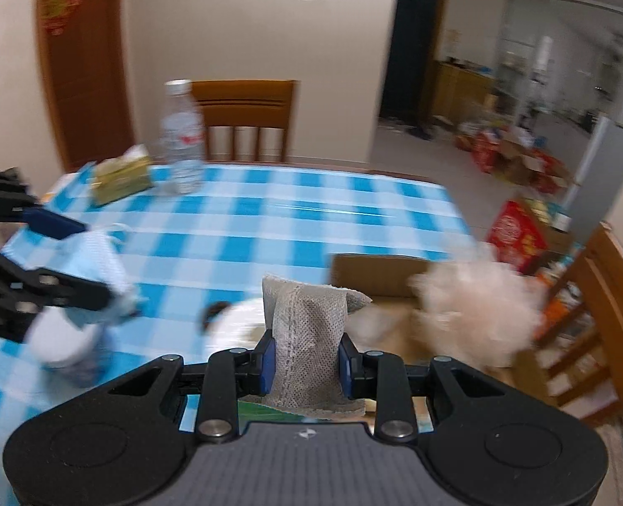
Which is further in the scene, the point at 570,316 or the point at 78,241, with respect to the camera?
the point at 570,316

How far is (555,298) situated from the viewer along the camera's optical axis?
57.9 cm

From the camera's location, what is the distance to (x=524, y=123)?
3.249 metres

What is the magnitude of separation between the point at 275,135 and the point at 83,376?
6.886ft

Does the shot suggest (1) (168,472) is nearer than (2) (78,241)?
Yes

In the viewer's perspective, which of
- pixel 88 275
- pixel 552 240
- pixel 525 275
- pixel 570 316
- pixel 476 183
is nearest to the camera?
pixel 88 275

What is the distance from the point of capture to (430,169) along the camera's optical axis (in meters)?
2.530

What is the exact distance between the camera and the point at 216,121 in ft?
2.933

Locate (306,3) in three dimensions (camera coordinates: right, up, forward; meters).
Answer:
(-0.023, 1.562, 1.459)

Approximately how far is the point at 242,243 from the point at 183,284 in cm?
11.6

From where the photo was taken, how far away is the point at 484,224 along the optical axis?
1.986 metres

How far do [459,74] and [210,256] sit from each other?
3743mm

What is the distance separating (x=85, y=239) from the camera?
0.514 feet

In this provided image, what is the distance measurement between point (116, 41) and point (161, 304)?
2139mm

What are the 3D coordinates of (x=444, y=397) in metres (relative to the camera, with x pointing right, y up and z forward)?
(0.034, -0.036, 0.067)

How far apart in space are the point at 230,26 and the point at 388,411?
2.166 m

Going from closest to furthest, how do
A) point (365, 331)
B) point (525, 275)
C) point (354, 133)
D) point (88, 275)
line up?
point (88, 275) → point (365, 331) → point (525, 275) → point (354, 133)

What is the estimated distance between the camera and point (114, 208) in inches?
20.59

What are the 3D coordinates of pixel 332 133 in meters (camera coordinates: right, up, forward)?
(0.151, 0.856, 2.096)

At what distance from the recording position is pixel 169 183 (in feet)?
1.954

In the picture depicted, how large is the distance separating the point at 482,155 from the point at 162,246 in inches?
124.98

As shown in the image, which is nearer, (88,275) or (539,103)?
(88,275)

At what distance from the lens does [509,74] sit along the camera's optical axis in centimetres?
289.2
